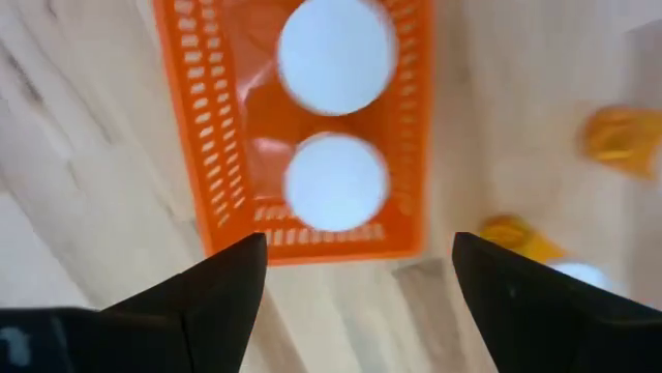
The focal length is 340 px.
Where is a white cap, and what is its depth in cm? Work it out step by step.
Location: (336, 174)
Endpoints: (283, 182), (388, 182)
Size in the image = 388 − 283 = 105 px
True size ≈ 4.6 cm
Depth = focal length × true size / size in the image = 340 × 4.6 / 105 = 14.9 cm
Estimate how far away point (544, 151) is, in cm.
21.6
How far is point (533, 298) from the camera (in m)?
0.069
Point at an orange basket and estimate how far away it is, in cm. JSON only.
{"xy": [244, 124], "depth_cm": 20.3}
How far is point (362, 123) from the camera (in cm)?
20.3
